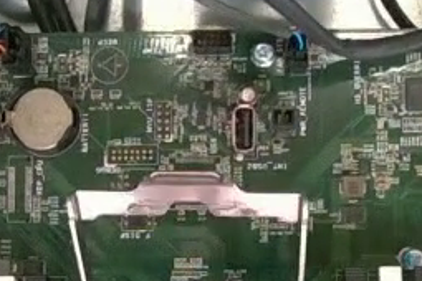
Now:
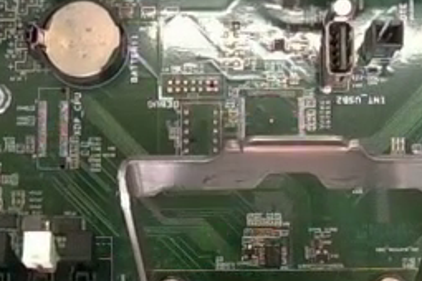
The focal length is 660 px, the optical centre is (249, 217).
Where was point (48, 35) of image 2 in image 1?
[15, 116]
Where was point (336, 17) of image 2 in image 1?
[242, 103]
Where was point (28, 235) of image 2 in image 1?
out of view
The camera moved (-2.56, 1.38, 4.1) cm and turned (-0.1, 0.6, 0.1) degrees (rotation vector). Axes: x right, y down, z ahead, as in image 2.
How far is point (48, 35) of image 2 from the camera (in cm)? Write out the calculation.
In image 1: (15, 116)
Lens distortion: small
Without the rotation = (15, 116) rotated by (0.1, -0.6, -0.1) degrees = (7, 115)
Parallax in y = 115 - 35 = 80 px
Pixels from centre = 115 - 217 = -102 px
Depth = (focal length * move down - pixels from centre * move ahead) / parallax = (660 * 1.38 - (-102) * 4.1) / 80 = (910.8 - (-418.2)) / 80 = 1329 / 80 = 16.6 cm
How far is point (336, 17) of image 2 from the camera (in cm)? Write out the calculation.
In image 1: (242, 103)
Lens distortion: small
Without the rotation = (242, 103) rotated by (0.1, -0.6, -0.1) degrees = (235, 102)
Parallax in x = 235 - 336 = -101 px
Pixels from centre = 235 - 249 = -14 px
Depth = (focal length * move right - pixels from centre * move ahead) / parallax = (660 * (-2.56) - (-14) * 4.1) / (-101) = (-1689.6 - (-57.4)) / (-101) = -1632.2 / (-101) = 16.2 cm
